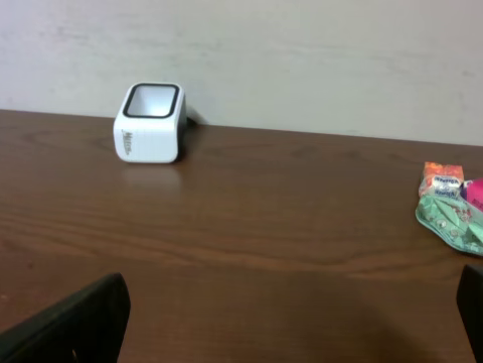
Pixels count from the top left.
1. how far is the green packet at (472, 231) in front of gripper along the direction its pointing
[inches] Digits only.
8.3
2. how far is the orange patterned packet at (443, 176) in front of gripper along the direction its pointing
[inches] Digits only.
13.0
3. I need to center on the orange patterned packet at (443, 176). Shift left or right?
right
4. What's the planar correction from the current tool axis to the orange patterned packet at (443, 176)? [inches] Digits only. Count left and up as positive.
[-8.2, -4.2]
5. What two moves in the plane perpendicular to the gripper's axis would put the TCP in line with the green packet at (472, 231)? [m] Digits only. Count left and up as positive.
[-0.190, -0.116]
